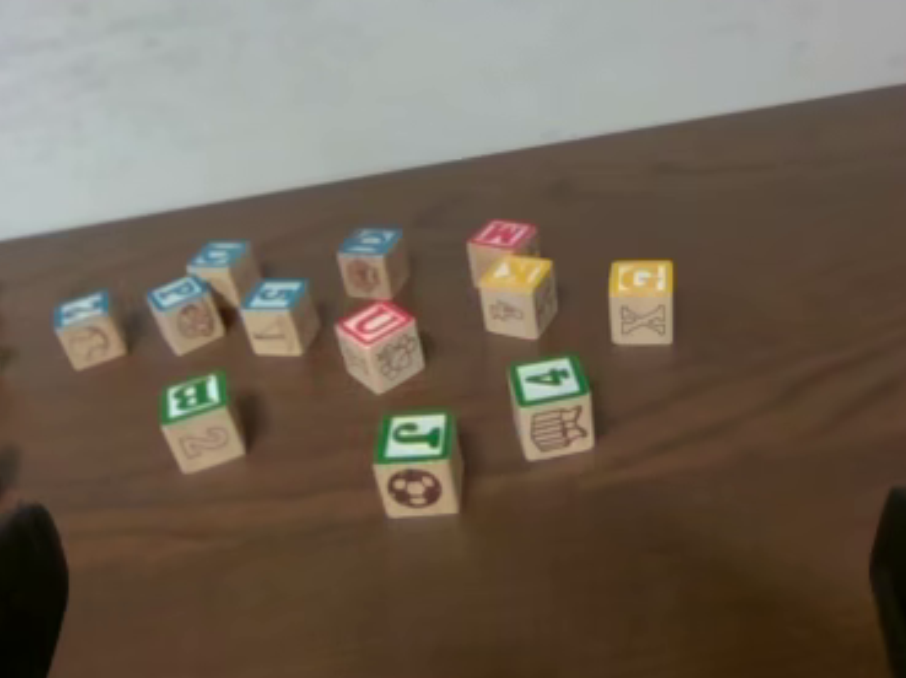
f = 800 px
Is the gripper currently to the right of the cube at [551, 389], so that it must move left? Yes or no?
no
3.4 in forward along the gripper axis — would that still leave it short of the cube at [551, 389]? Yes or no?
yes
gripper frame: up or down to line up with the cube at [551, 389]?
down
